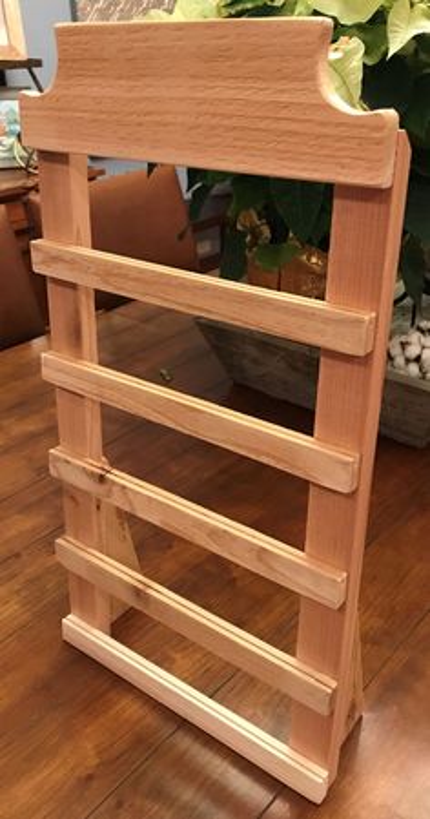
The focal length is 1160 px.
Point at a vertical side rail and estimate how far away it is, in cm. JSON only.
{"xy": [350, 429], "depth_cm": 88.7}
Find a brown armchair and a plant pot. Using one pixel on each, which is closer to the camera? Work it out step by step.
Brown armchair: at (137, 219), depth: about 232.7 cm
Plant pot: at (294, 274), depth: about 150.2 cm
Depths: 150.2 < 232.7
Closer to the camera: plant pot
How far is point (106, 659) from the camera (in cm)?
113.2
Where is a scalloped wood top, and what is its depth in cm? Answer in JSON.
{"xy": [208, 99], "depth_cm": 85.7}
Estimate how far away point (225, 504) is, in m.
1.364
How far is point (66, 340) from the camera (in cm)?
105.5
